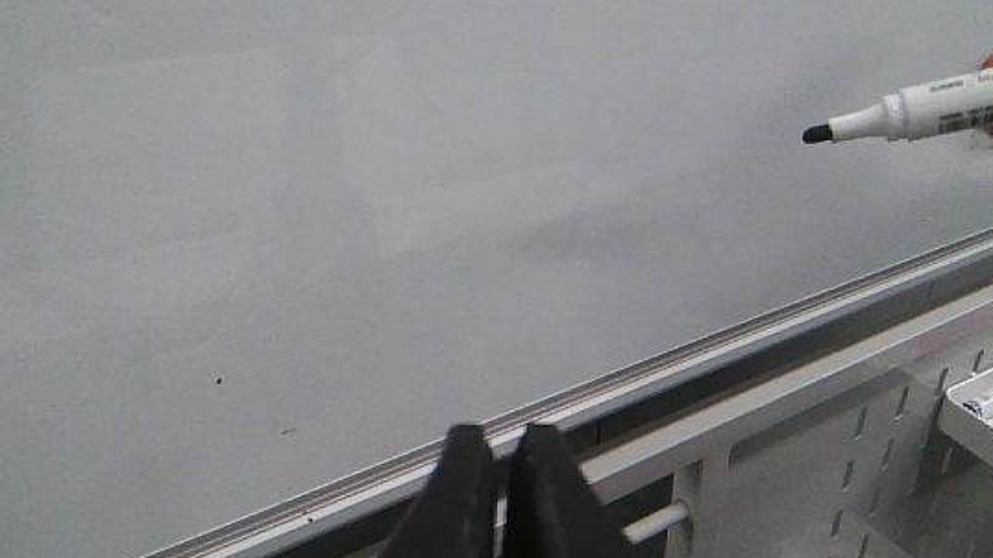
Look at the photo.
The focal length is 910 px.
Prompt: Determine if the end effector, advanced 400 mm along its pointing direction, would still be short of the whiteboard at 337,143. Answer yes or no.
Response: no

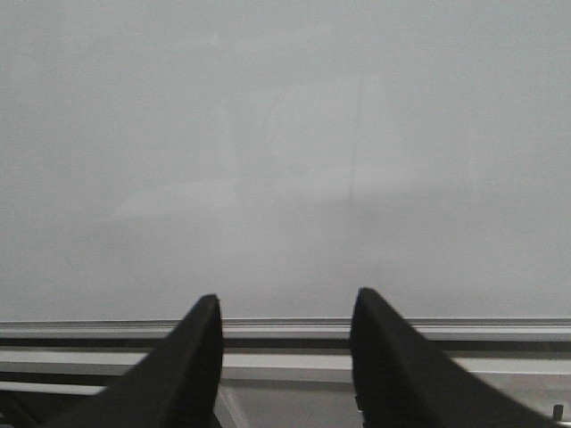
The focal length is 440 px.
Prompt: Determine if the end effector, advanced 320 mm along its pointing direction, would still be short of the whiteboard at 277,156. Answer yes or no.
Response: no

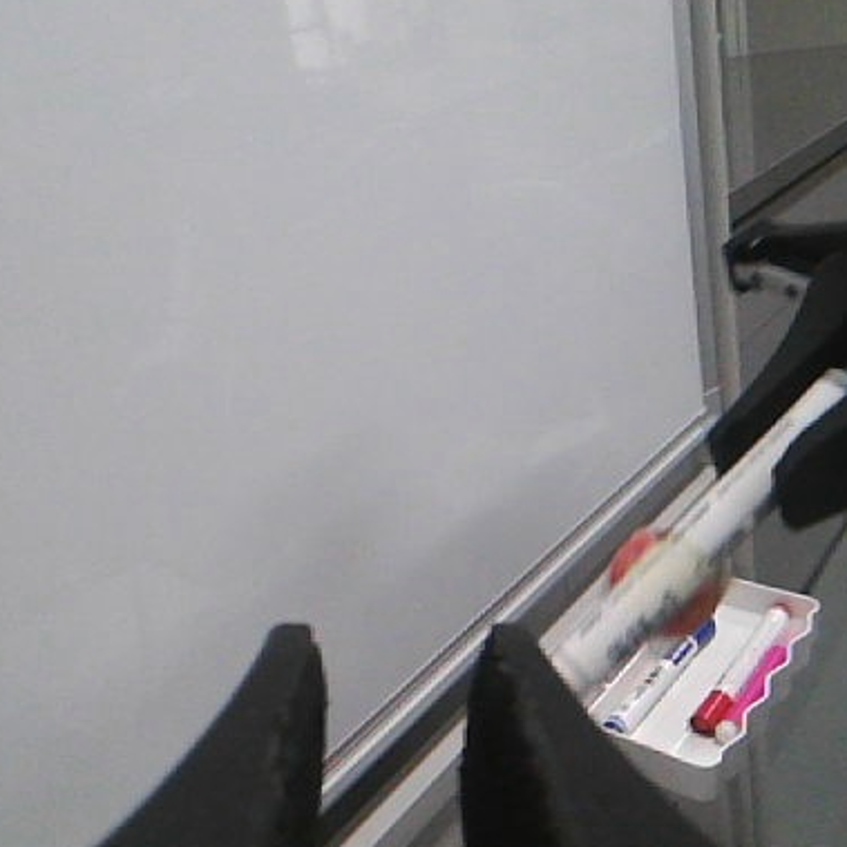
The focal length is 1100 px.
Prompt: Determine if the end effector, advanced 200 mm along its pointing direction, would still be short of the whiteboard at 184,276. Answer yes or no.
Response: yes

